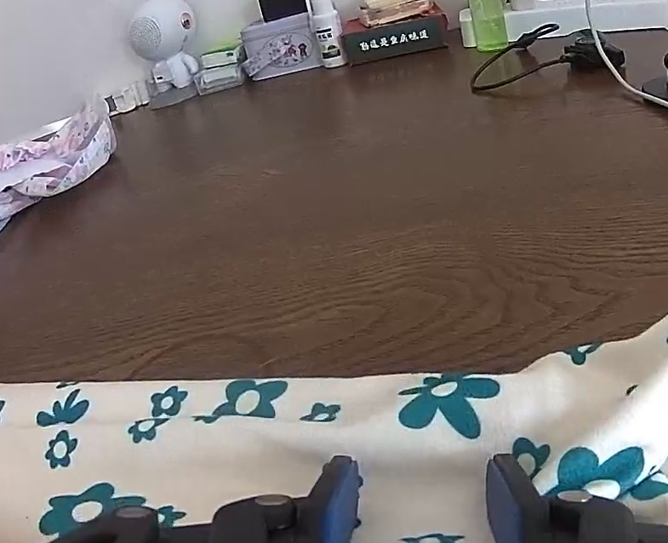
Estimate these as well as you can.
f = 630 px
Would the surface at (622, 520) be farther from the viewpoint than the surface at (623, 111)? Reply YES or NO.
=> NO
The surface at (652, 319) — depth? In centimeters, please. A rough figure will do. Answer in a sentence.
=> It's roughly 22 centimetres from the lens.
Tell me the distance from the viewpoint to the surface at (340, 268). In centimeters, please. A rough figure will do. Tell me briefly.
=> 30 centimetres.
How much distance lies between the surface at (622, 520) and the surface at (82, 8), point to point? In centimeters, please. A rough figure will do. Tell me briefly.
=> Approximately 88 centimetres.
